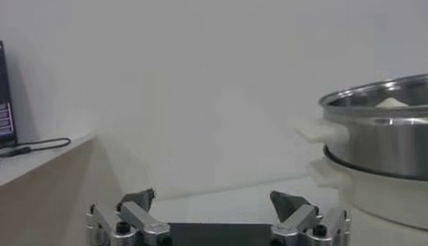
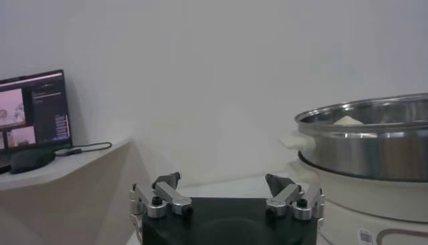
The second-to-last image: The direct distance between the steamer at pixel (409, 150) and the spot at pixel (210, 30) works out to 50.7 centimetres.
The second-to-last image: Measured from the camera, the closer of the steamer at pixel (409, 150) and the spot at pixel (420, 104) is the steamer at pixel (409, 150).
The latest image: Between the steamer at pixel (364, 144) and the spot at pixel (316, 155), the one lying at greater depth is the spot at pixel (316, 155).
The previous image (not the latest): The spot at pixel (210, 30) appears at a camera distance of 69.7 centimetres.
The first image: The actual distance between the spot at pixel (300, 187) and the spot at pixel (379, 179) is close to 35.4 centimetres.
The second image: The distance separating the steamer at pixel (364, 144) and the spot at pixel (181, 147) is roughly 55.2 centimetres.
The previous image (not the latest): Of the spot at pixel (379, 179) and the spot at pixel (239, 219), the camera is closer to the spot at pixel (379, 179).
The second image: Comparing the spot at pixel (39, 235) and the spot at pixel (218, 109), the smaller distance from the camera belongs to the spot at pixel (218, 109).
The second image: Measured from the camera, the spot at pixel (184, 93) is 72.0 centimetres away.
